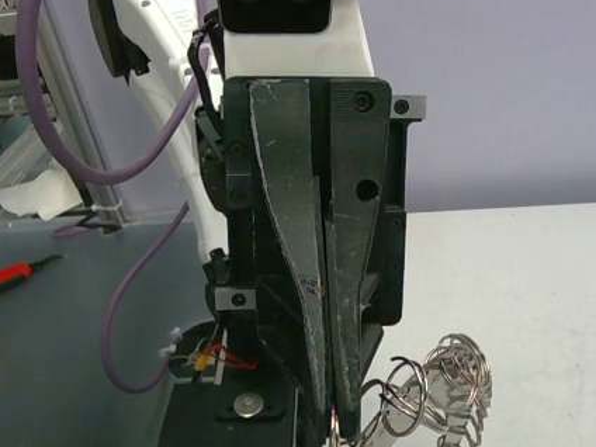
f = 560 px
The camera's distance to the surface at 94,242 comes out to 82.5 cm.
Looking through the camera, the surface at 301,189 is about 18.1 cm away.
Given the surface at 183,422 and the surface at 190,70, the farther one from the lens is the surface at 183,422.
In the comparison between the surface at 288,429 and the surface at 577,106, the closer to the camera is the surface at 288,429.
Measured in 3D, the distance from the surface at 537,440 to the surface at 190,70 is 42.9 cm.
